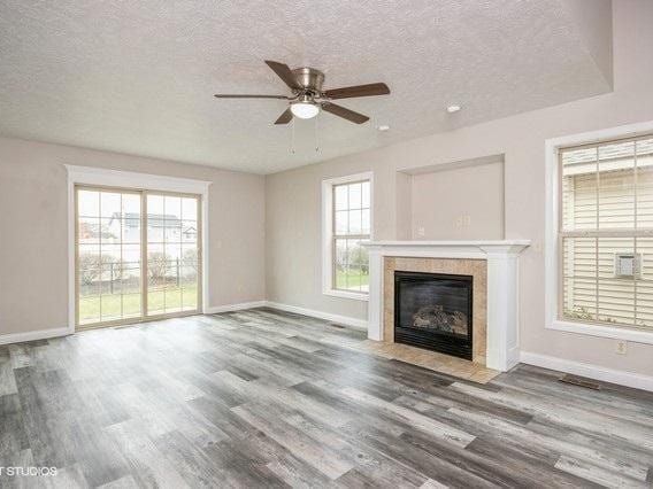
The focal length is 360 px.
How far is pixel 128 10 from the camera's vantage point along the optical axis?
7.01 ft

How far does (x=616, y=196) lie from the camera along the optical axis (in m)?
3.46

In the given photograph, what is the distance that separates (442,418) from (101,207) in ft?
18.1

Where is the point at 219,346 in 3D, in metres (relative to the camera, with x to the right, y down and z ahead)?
(-1.35, 1.28, 4.48)

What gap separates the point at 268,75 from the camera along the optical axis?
2927 millimetres

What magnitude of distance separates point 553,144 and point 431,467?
3272 mm

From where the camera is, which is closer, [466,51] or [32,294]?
[466,51]

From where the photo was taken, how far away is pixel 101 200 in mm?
5501

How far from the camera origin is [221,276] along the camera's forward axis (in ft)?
21.9

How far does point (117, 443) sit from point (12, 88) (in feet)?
10.5

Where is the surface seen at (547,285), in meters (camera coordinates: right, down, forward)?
(2.29, 0.42, 3.73)

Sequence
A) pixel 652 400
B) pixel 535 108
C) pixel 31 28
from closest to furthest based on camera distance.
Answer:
1. pixel 31 28
2. pixel 652 400
3. pixel 535 108

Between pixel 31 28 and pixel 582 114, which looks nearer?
pixel 31 28

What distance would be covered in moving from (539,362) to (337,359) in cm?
212

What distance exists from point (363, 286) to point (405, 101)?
299 centimetres

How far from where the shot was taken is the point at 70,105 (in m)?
3.57

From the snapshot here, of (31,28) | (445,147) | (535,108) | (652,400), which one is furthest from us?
(445,147)

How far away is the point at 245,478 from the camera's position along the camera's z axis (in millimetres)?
1990

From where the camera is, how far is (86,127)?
14.0 feet

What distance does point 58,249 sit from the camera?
16.5ft

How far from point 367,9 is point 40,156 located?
4982 millimetres

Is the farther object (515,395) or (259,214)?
(259,214)

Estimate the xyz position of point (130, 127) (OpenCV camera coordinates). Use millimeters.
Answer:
(-2353, -1399, 4270)
